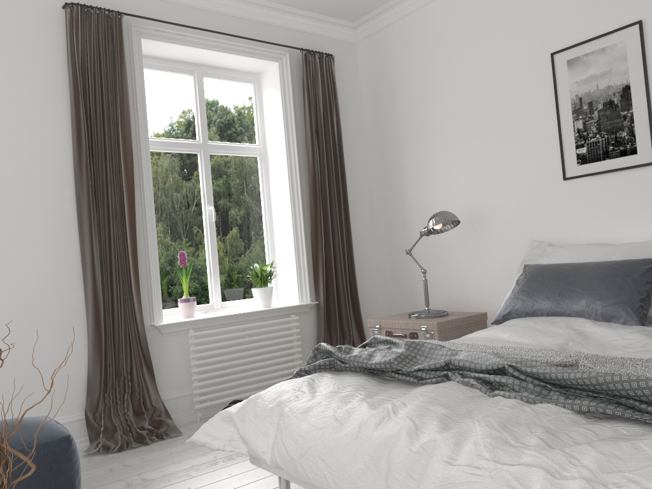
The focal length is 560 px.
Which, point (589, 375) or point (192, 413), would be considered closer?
point (589, 375)

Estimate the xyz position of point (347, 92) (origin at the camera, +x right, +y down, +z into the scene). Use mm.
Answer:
(185, -1319, 4904)

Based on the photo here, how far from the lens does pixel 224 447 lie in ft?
7.20

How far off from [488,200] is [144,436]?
108 inches

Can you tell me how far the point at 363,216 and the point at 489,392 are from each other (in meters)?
3.20

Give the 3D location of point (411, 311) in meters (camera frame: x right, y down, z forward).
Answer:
(0.70, 0.55, 4.65)

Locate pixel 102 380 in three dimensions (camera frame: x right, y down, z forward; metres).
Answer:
(-1.34, 0.81, 3.38)

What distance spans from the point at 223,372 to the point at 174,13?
2.53m

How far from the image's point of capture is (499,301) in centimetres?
397

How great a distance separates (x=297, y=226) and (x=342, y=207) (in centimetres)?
41

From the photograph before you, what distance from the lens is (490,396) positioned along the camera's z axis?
5.88ft

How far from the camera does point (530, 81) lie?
3.70m

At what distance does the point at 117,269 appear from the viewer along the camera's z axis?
3515mm

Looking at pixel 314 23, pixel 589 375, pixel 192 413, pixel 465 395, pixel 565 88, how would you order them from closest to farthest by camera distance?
1. pixel 589 375
2. pixel 465 395
3. pixel 565 88
4. pixel 192 413
5. pixel 314 23

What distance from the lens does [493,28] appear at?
390 cm

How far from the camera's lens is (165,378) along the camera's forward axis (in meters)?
3.72

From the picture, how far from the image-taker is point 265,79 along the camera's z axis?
15.3 feet

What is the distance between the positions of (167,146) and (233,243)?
2.96ft

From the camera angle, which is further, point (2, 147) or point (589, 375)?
point (2, 147)

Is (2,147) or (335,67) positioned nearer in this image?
(2,147)

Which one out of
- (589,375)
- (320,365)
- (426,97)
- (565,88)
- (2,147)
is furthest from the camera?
(426,97)

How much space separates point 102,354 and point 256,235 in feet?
5.40

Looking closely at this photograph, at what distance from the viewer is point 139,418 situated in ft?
11.3
